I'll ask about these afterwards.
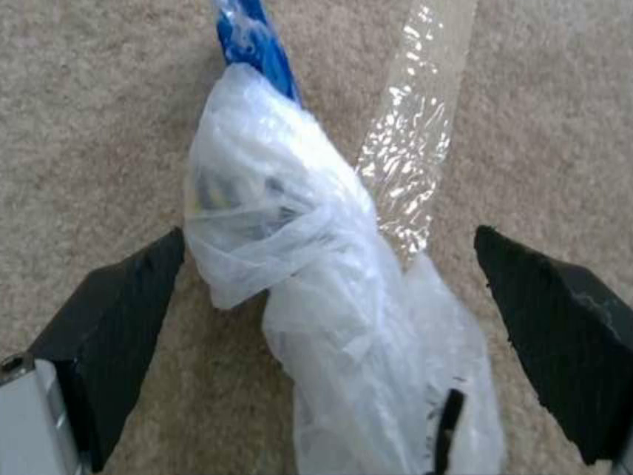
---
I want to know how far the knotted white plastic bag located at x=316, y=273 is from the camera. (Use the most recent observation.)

~0.099 meters.

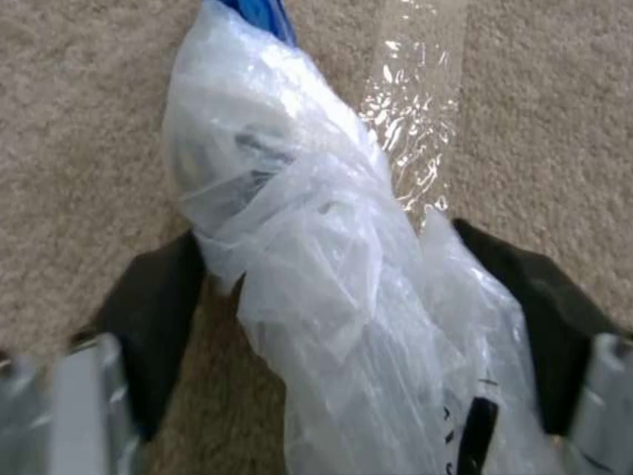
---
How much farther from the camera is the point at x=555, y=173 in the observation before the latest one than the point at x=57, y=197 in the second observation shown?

0.072 meters.

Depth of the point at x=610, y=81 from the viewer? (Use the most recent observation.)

~0.175 meters.

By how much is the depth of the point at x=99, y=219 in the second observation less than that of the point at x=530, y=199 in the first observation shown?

0.064 meters.

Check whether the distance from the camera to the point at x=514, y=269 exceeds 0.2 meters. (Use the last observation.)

No.

